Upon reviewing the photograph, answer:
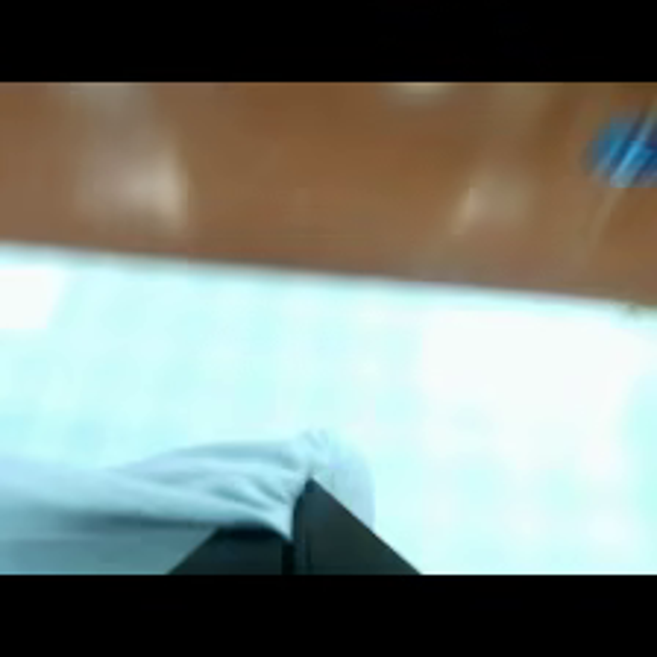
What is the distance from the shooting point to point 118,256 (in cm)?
83.2

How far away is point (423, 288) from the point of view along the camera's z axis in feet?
2.61

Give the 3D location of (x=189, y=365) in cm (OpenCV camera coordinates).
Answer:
(-10.6, 0.0, 74.5)

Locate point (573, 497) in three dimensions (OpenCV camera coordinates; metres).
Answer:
(0.280, 0.128, 0.654)

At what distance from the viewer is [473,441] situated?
68.8 centimetres

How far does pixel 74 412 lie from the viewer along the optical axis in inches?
28.19

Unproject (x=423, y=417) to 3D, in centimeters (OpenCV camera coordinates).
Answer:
(14.5, 5.6, 70.4)

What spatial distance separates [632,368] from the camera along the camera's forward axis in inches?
28.87

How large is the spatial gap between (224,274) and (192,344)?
107mm

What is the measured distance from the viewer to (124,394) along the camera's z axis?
727mm

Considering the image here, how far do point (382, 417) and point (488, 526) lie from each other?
149 millimetres

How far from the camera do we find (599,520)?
0.64 m

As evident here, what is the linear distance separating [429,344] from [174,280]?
1.020ft

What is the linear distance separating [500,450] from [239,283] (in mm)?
353

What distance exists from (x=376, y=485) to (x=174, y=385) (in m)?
0.24

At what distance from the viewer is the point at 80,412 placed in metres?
0.72

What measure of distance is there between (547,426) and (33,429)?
21.03 inches

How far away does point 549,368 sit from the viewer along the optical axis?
734mm
